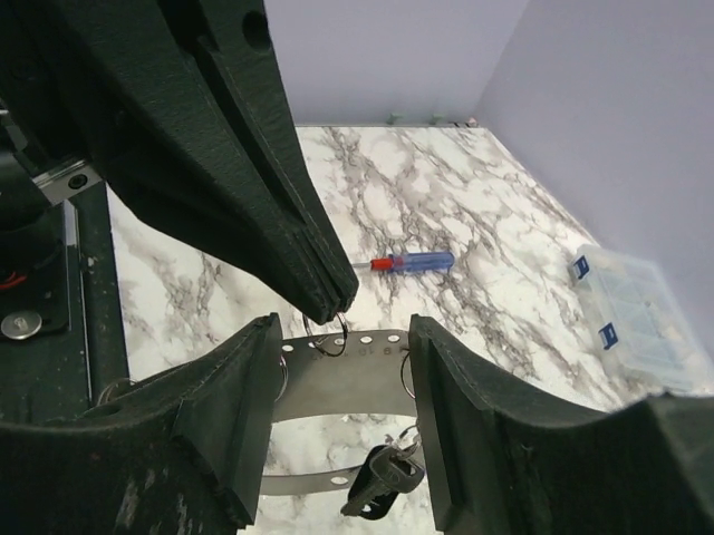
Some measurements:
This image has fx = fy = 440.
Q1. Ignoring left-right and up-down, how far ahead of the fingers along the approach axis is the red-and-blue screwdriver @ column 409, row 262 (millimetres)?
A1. ~287 millimetres

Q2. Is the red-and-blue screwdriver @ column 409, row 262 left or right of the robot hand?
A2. right

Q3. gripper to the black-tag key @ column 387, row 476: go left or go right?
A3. right

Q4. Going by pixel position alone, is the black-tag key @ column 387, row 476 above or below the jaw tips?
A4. below

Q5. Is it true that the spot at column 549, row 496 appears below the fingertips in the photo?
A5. yes

